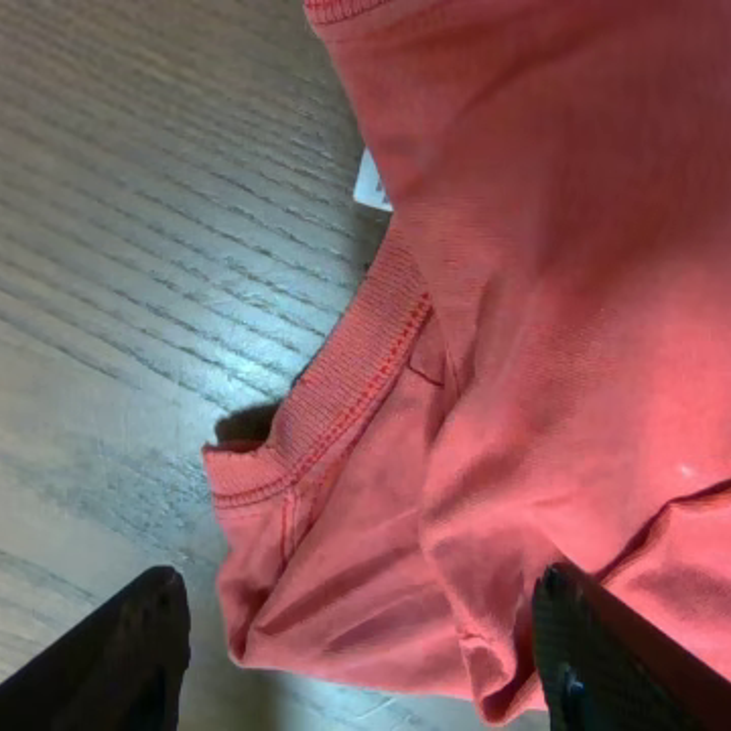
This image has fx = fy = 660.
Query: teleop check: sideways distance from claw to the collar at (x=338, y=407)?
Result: left 0.6 cm
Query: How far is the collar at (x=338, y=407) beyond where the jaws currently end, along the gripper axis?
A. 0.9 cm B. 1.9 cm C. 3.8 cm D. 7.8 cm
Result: D
